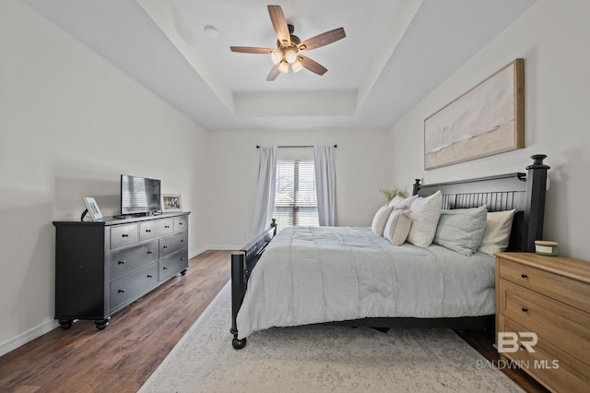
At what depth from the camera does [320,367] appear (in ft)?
5.24

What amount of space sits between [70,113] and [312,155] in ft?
12.8

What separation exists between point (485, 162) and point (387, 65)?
1482 millimetres

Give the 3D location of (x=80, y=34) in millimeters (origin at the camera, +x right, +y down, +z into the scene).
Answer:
(-2015, -1521, 2219)

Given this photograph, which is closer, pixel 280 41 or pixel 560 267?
pixel 560 267

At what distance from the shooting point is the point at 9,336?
1.77 m

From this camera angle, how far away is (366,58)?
3256 millimetres

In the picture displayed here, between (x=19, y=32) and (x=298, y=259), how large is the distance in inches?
111

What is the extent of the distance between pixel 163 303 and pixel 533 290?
318 cm

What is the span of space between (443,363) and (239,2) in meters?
3.52

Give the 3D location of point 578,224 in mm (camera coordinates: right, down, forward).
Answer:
(1863, 185, 1551)

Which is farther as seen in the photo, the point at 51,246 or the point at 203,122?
the point at 203,122

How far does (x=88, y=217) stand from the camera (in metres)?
2.41

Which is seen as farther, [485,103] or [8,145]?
[485,103]

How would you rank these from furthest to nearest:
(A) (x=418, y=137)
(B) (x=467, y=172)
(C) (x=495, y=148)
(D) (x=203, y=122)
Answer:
(D) (x=203, y=122) > (A) (x=418, y=137) > (B) (x=467, y=172) > (C) (x=495, y=148)

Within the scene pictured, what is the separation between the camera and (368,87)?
11.4 ft

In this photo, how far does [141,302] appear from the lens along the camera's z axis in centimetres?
264

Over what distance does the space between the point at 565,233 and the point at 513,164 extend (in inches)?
26.8

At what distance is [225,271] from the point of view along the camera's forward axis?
12.1 feet

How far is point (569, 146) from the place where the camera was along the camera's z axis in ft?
5.30

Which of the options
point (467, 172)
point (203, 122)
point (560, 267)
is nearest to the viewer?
point (560, 267)

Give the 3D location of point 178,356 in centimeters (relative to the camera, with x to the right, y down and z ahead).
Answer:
(-84, 116, 171)

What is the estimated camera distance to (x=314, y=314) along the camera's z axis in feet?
5.88
